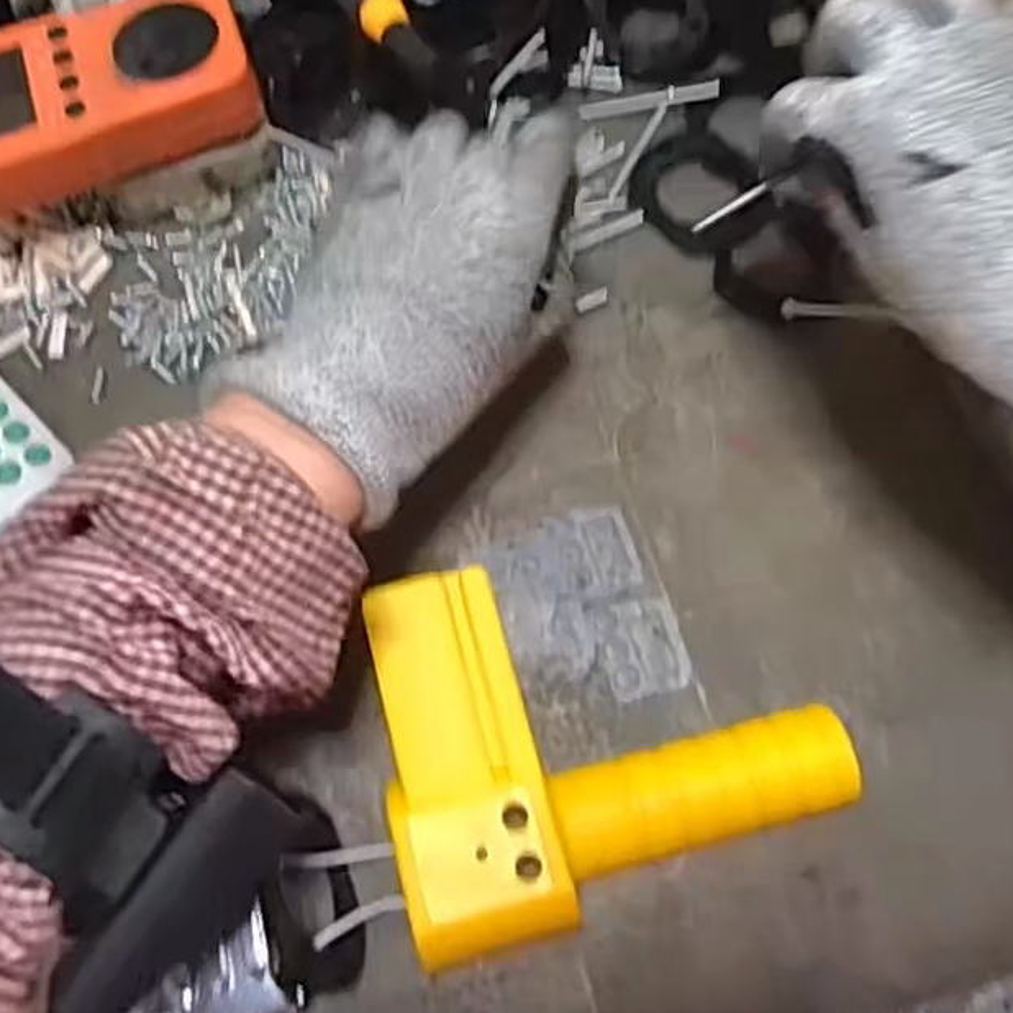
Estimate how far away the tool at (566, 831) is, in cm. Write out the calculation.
Opposite edges: (388, 784), (863, 784)
Real size parallel to the image plane ~ 16.0 cm
Size in pixels = 863 - 388 = 475 px
Focal length ~ 1000 px
Distance = focal length * real size / size in pixels = 1000 * 16.0 / 475 = 33.7 cm
